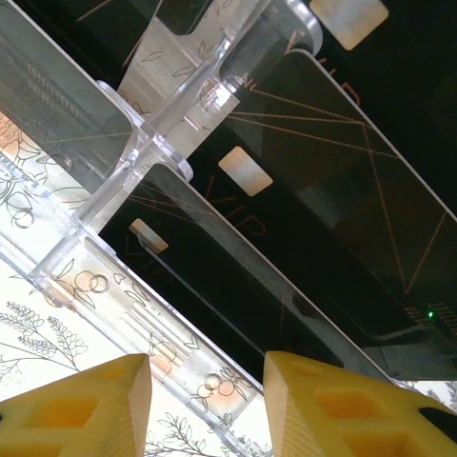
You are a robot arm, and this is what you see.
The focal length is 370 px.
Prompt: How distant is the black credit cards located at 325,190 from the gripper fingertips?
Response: Around 5.2 cm, I'd say.

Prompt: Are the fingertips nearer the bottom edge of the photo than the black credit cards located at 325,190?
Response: Yes.

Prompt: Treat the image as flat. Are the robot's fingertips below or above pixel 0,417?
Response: In the image, the robot's fingertips are above pixel 0,417.

